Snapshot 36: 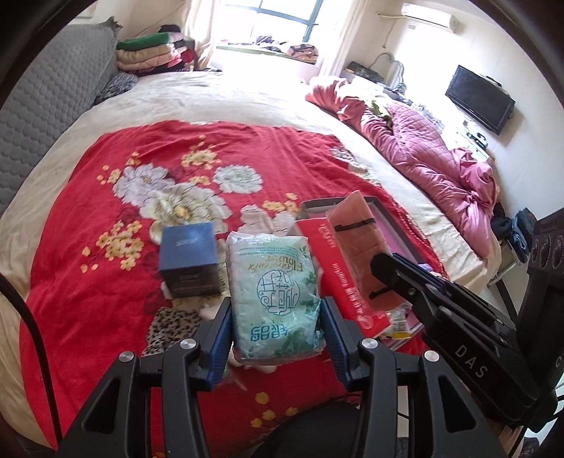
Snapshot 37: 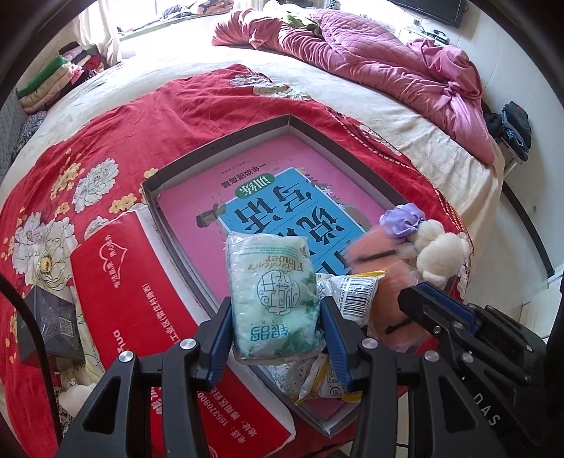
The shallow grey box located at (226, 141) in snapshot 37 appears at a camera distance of 24.1 centimetres.
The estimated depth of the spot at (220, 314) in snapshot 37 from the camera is 9.7 centimetres.
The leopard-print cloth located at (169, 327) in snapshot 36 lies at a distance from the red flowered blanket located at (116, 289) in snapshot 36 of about 10.1 centimetres.
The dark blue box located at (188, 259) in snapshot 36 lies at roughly 24.0 centimetres from the camera.
